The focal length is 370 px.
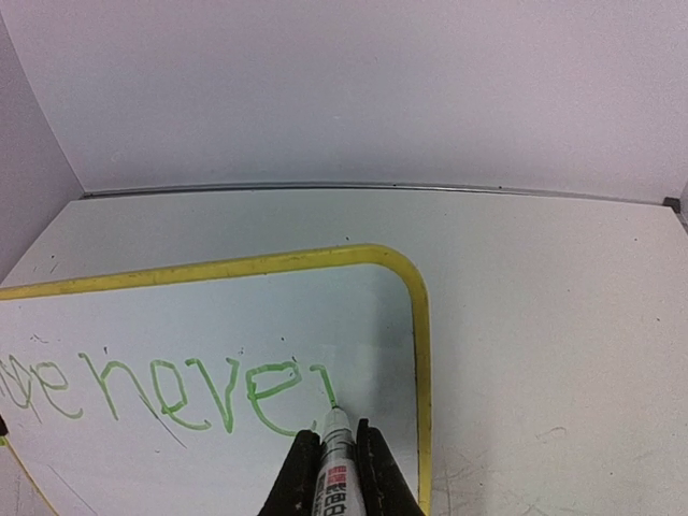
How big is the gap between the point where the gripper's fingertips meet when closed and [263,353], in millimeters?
53

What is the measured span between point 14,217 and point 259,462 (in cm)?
74.2

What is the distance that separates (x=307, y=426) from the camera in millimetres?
143

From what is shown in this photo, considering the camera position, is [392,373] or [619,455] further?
[619,455]

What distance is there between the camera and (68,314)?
13.9 cm

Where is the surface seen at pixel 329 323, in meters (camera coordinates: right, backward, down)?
(-0.003, -0.130, 0.022)

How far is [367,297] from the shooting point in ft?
0.413

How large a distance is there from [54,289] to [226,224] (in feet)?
1.192

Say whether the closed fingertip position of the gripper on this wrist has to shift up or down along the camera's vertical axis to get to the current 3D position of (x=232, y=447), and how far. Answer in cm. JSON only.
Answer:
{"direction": "down", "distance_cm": 3.6}

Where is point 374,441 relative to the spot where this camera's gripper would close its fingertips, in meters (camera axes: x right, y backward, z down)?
(0.007, 0.010, -0.006)

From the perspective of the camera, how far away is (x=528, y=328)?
0.310 m

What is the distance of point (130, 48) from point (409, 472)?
63.2 centimetres

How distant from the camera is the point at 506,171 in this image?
47.6cm

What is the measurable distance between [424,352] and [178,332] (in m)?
0.095

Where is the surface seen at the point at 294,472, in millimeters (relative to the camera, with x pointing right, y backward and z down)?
(-9, -71, 46)

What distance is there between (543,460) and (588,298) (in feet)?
0.586

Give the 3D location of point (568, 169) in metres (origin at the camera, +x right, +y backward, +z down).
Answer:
(0.327, -0.444, -0.128)

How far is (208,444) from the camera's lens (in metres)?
0.153

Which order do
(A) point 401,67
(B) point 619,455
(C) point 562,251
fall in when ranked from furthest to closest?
1. (A) point 401,67
2. (C) point 562,251
3. (B) point 619,455

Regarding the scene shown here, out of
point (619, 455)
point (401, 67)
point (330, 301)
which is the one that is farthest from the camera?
point (401, 67)

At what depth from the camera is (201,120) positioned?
1.741ft

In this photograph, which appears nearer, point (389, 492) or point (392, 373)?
point (389, 492)

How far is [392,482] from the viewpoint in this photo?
68 millimetres

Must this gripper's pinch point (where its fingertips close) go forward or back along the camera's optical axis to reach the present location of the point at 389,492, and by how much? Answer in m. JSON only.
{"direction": "back", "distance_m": 0.029}

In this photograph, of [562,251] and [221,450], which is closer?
[221,450]

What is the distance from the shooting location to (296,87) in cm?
46.2

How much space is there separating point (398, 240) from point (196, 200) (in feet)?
1.083
